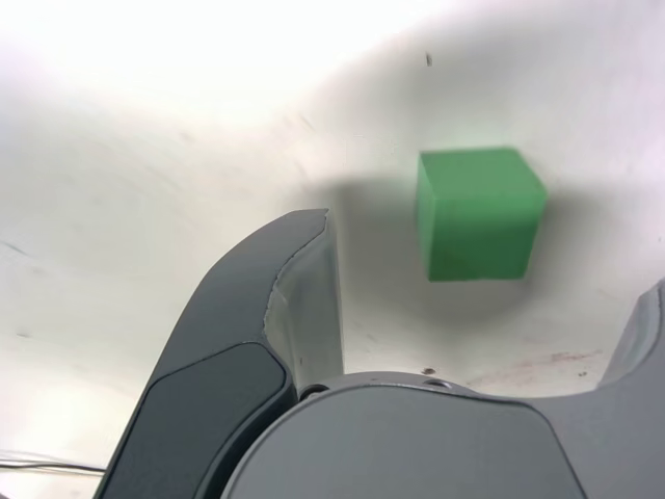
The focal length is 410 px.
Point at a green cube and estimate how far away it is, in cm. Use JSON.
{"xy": [481, 198], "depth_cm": 14.1}
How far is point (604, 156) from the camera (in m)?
0.169
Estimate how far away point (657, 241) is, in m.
0.192
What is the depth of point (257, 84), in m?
0.159
